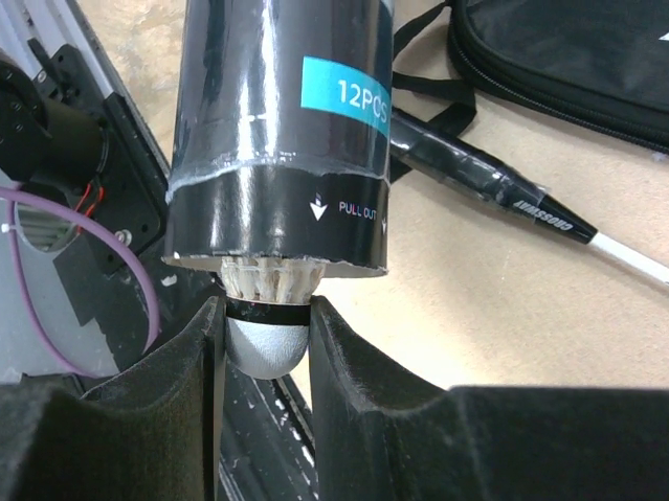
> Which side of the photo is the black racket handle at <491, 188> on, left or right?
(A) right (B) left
A
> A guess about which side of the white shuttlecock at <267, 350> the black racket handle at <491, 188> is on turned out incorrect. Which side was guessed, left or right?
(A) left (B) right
A
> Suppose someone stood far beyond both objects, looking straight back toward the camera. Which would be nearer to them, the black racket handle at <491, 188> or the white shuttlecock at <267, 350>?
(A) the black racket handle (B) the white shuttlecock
A
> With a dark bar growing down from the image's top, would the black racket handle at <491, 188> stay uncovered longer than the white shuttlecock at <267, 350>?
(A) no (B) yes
A
